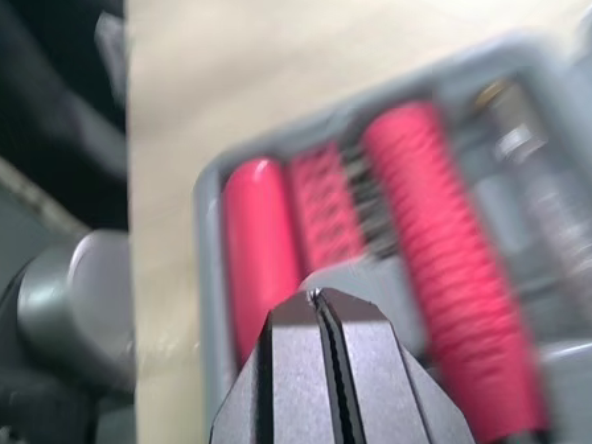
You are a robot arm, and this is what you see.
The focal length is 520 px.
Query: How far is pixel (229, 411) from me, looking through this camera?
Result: 6.4cm from the camera.
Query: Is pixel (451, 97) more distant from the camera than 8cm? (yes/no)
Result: Yes.
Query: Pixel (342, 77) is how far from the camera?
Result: It's 21.7cm away.
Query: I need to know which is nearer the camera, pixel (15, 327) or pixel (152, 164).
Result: Pixel (152, 164) is the nearer one.
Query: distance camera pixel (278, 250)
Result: The depth is 15.9cm.
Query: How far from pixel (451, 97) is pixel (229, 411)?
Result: The distance is about 13.6cm.
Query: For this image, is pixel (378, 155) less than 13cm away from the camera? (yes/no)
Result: No.
